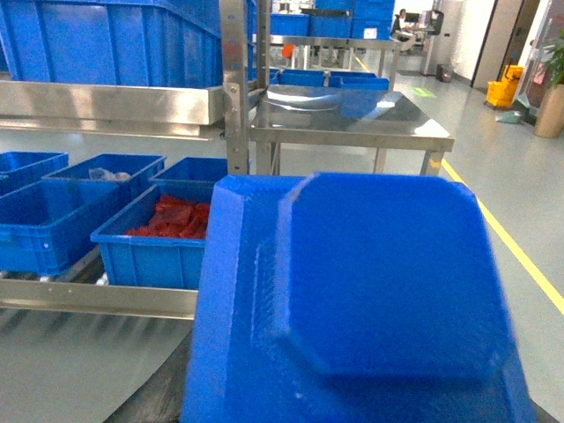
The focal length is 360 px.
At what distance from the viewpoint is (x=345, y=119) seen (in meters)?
1.066

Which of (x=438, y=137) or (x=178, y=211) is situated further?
(x=178, y=211)

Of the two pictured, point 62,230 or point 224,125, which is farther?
point 62,230

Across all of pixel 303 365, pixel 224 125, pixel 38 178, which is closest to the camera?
pixel 303 365

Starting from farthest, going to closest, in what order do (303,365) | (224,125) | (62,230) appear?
(62,230) → (224,125) → (303,365)

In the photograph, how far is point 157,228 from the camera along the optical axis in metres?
1.194

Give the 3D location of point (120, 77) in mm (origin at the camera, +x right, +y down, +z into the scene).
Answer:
(-340, -289, 714)

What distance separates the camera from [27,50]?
2.297 feet

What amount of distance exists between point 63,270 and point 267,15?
1.103 m

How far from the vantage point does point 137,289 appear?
1005mm

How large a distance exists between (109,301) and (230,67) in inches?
28.67

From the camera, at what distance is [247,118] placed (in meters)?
0.893

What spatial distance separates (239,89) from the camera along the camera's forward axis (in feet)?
2.725

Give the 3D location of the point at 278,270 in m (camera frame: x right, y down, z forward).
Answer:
(-0.002, 0.008, 0.061)

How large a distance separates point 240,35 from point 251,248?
81.3cm

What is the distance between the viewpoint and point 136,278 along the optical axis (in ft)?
3.354

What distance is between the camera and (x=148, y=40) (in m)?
0.687

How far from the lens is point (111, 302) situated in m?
1.029

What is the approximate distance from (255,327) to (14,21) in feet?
2.936

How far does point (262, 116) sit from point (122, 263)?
0.577m

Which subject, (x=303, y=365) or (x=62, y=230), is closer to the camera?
(x=303, y=365)

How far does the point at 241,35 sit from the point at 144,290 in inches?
27.91

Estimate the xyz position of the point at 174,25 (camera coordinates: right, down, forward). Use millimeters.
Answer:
(-241, -405, 739)
